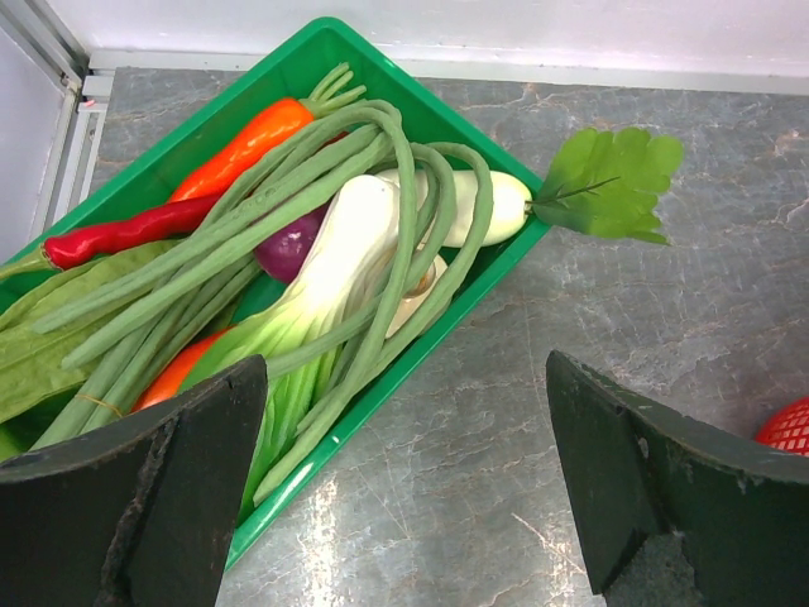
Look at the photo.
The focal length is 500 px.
Question: Tell me the sideways offset of the orange pepper relative to the end effector.
Answer: left: 5.0 inches

Question: Given the gripper's current pointing direction, how far ahead of the fingertips is the green leaf?
Answer: 6.6 inches

Question: How far ahead of your fingertips is the red chili, counting only the way the gripper faces?
Answer: 6.7 inches

Question: Does the tray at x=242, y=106 sit on the left-hand side of the gripper in this picture?
Answer: yes

Question: What's the approach-axis offset to the orange pepper from the fingertips?
Answer: 9.9 inches

Question: Is the green leaf left or right of the robot hand?
Answer: right

